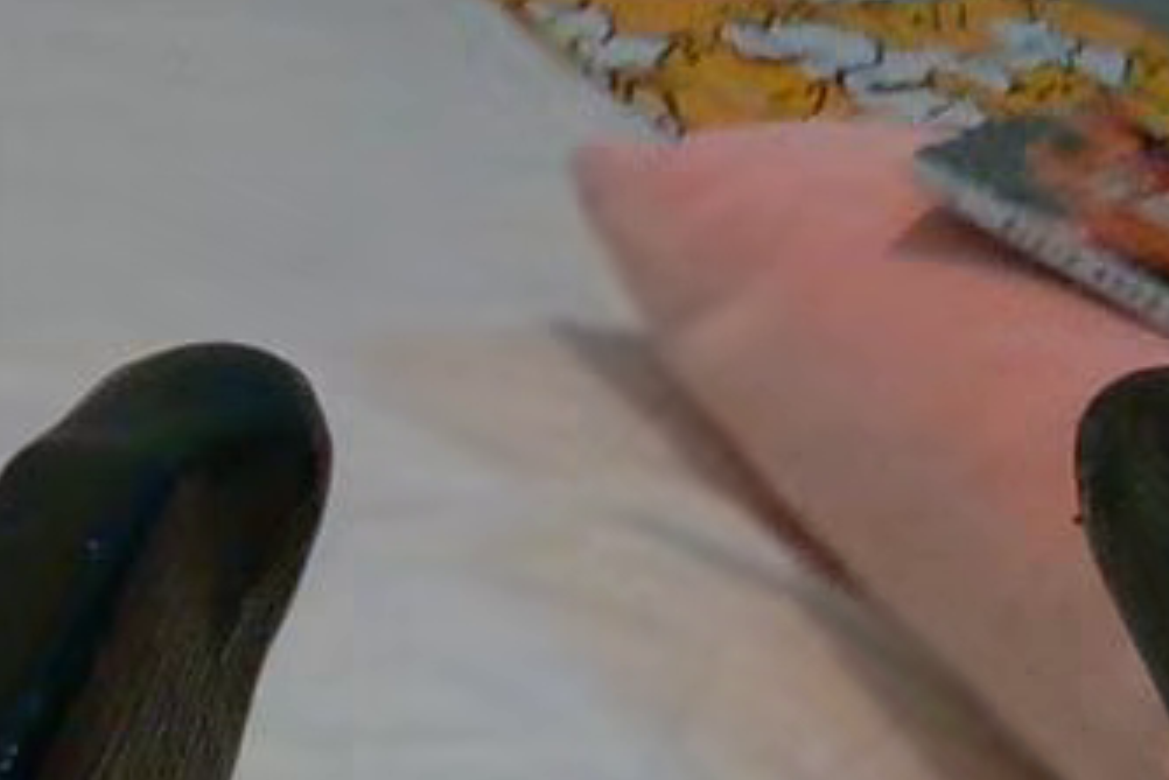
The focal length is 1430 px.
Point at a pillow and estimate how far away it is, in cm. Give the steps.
Location: (901, 372)
Opposite edges: (857, 584), (1118, 316)
Apparent size = √((1118 - 857)² + (584 - 316)²) = 374 px
True size ≈ 11.8 cm
Depth = focal length · true size / apparent size = 1430 · 11.8 / 374 = 45.1 cm
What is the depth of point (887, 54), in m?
1.18
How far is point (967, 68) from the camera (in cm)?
118.4
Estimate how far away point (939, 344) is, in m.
0.42
